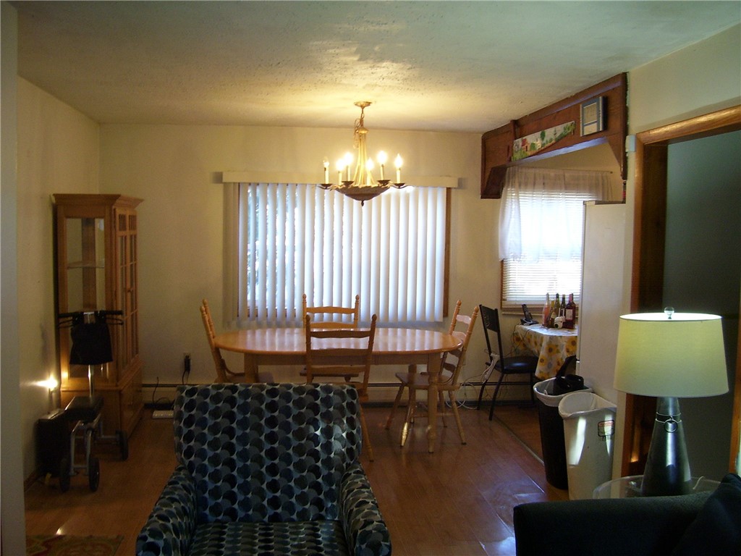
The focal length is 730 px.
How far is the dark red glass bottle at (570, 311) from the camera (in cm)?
628.6
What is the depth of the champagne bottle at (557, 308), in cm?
631.9
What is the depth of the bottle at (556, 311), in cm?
631.9
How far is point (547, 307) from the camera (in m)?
6.334
